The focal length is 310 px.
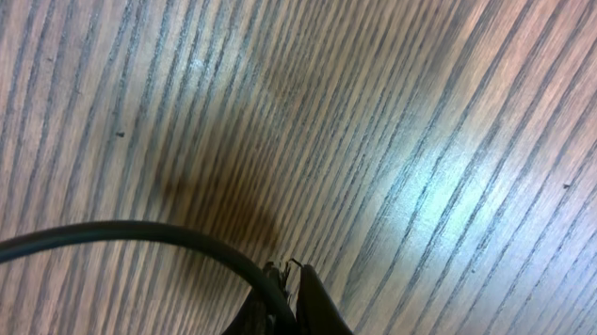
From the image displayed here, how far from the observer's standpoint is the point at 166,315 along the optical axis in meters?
0.118

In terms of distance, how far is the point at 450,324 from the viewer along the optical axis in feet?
0.420

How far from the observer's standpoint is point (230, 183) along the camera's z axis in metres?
0.105

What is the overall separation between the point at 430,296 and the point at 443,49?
9.4 cm

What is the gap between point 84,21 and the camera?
8.9 centimetres

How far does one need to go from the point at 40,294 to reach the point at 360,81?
0.139 m

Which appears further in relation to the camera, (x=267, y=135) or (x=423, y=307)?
(x=423, y=307)

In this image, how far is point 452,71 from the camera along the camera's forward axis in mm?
100

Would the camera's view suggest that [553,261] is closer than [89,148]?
No

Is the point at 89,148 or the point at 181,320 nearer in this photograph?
the point at 89,148

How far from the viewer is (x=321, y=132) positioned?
0.337 feet

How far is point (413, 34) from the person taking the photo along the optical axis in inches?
3.78

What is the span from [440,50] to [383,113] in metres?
0.026

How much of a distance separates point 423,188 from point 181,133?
0.086 metres

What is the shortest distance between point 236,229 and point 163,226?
25 mm

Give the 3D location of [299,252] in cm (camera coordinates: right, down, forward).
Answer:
(0.1, 3.2, 11.4)

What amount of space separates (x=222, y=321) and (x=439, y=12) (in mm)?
135

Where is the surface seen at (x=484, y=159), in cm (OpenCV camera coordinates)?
(6.6, -0.3, 10.9)

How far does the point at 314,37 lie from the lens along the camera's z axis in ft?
0.310

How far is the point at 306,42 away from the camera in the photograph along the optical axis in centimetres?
9.5

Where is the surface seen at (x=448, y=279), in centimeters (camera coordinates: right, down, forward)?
(6.0, 4.5, 12.2)
